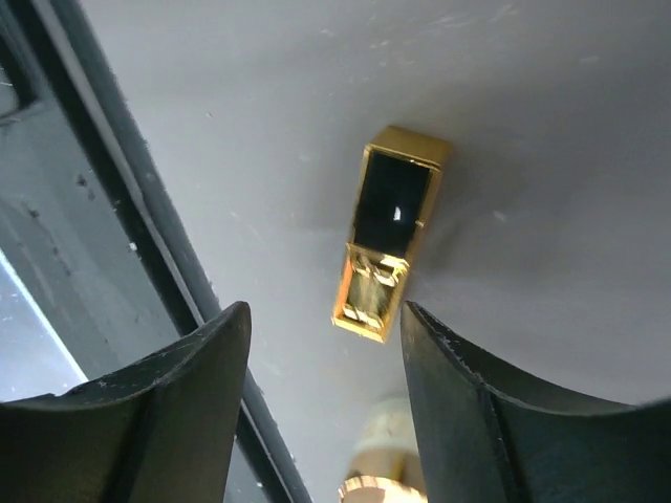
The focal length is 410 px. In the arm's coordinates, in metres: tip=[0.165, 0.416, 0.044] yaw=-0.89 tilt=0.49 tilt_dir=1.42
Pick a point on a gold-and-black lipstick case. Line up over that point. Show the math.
Gold-and-black lipstick case: at (390, 236)
Going straight down, the gripper lands at: (334, 296)
Gap right in the picture ≈ 0.020 m
Gap up in the picture ≈ 0.030 m
Picture right, in the arm's axes = (cos(yaw), sin(yaw)) = (cos(-0.89), sin(-0.89)) = (0.629, -0.777)
Picture up, in the arm's axes = (-sin(yaw), cos(yaw)) = (0.777, 0.629)
Move = gap right × picture right + gap up × picture up = 0.020 × (0.629, -0.777) + 0.030 × (0.777, 0.629) = (0.036, 0.003) m
New position = tip + move = (0.165, 0.416) + (0.036, 0.003) = (0.201, 0.419) m
Distance to move = √(0.036² + 0.003²) = 0.036 m
Lined up before moving (within 0.02 m)? 0.036 ≥ 0.02, so no
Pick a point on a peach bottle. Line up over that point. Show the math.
Peach bottle: at (383, 461)
Going straight down, the gripper lands at: (334, 296)
Gap right in the picture ≈ 0.027 m
Gap up in the picture ≈ -0.071 m
Picture right, in the arm's axes = (cos(yaw), sin(yaw)) = (cos(-0.89), sin(-0.89)) = (0.629, -0.777)
Picture up, in the arm's axes = (-sin(yaw), cos(yaw)) = (0.777, 0.629)
Move = gap right × picture right + gap up × picture up = 0.027 × (0.629, -0.777) + (-0.071) × (0.777, 0.629) = (-0.038, -0.066) m
New position = tip + move = (0.165, 0.416) + (-0.038, -0.066) = (0.127, 0.350) m
Distance to move = √((-0.038)² + (-0.066)²) = 0.076 m
Lined up before moving (within 0.02 m)? 0.076 ≥ 0.02, so no
